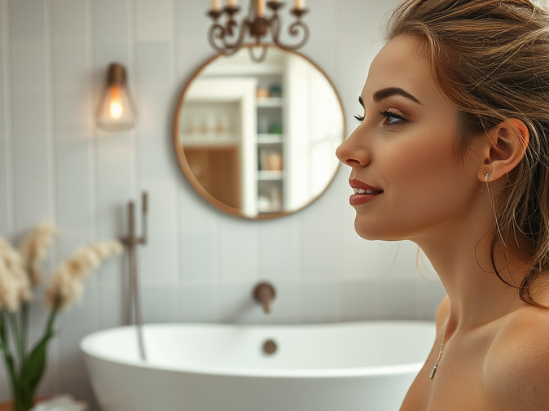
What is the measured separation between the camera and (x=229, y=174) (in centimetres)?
292

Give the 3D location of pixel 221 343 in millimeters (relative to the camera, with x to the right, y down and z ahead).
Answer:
(-236, 619, 2847)

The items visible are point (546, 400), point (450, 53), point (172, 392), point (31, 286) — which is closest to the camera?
point (546, 400)

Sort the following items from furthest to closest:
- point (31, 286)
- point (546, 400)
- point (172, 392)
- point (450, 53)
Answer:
1. point (31, 286)
2. point (172, 392)
3. point (450, 53)
4. point (546, 400)

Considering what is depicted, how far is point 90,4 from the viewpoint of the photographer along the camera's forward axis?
9.36 ft

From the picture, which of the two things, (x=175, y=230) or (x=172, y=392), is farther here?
(x=175, y=230)

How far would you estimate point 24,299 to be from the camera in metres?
2.59

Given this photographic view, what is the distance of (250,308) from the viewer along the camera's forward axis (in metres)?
2.93

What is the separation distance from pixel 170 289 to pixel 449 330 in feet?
6.57

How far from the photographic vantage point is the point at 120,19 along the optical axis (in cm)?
286

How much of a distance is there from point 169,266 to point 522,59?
7.49 ft

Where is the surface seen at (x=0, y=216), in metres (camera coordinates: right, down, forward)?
(-1.23, 0.05, 2.84)

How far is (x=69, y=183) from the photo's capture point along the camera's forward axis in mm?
2853

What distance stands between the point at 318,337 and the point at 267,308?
27 cm

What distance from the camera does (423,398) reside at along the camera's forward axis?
996 mm

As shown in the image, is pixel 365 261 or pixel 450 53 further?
pixel 365 261

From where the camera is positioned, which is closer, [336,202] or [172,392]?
[172,392]

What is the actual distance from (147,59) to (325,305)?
1378mm

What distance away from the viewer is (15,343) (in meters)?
2.74

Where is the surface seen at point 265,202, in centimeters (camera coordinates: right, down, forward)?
(-4, -1, 293)

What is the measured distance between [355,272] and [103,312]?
1.16 metres

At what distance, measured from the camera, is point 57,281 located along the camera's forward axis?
8.43 ft

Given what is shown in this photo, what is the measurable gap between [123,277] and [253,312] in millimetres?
615
